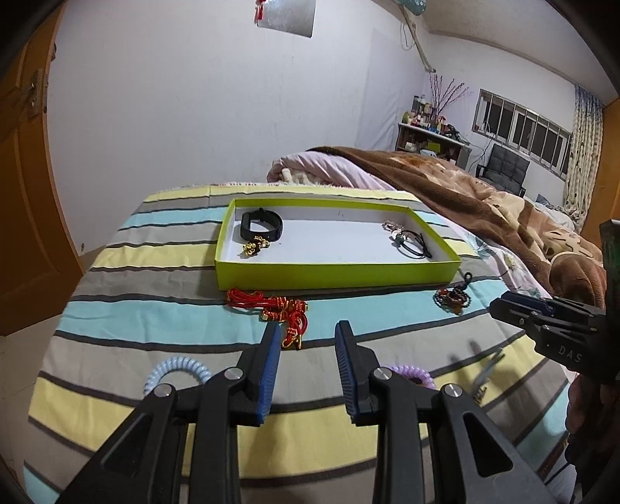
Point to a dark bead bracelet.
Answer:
[451,299]

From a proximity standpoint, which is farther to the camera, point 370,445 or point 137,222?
point 137,222

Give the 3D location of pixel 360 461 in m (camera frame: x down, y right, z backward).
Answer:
(0.124, 0.035, -0.111)

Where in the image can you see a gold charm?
[254,248]

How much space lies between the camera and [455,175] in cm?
103.2

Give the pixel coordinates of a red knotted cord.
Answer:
(279, 310)

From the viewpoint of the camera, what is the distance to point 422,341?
194mm

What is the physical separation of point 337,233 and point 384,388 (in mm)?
270

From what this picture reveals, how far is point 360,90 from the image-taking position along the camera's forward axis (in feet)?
4.789

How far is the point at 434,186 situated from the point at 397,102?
182.5cm

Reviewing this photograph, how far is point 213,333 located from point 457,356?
0.221 meters

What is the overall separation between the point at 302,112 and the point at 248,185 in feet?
3.953

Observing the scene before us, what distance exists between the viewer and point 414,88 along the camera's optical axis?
1.837m

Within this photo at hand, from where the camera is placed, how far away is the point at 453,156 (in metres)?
1.858

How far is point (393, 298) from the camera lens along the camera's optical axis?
0.771 ft

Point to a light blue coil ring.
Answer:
(176, 374)

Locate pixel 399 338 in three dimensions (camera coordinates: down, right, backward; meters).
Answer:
(0.064, 0.083, -0.195)

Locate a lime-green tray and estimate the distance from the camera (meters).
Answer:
(333, 273), 0.221 meters

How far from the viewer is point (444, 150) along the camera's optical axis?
6.366 ft

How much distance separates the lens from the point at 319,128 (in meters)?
1.463

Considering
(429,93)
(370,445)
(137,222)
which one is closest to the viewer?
(370,445)

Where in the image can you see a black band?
[260, 224]

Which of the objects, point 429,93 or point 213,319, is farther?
point 429,93
